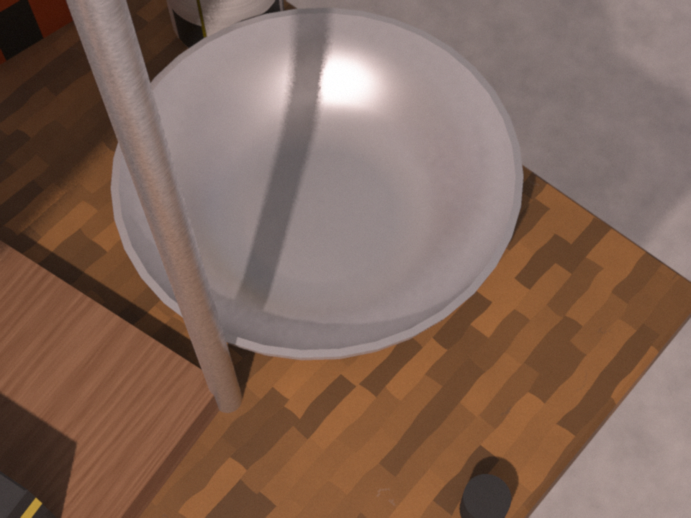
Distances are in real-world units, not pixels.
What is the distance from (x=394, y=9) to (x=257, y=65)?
1.118 m

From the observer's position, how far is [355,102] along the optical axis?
18.36 inches

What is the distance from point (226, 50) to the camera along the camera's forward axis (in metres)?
0.452

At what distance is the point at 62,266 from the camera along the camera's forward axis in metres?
0.443

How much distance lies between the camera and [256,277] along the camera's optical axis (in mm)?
434

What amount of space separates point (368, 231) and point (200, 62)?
101mm

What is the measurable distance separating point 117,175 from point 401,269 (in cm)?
12.0

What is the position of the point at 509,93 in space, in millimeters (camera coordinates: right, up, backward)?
(228, 229, -1465)

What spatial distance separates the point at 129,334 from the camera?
0.409 m

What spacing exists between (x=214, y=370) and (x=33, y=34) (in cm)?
21.2

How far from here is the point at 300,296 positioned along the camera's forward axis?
0.430 metres

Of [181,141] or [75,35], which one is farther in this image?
[75,35]

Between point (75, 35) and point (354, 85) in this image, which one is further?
point (75, 35)

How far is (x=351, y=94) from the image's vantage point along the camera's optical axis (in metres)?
0.466

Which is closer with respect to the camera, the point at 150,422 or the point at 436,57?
the point at 150,422

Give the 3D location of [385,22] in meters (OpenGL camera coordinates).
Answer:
(0.017, 0.100, -0.448)

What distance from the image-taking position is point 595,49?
4.918ft

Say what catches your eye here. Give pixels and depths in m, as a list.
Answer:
- bowl [330, 180]: 0.455 m
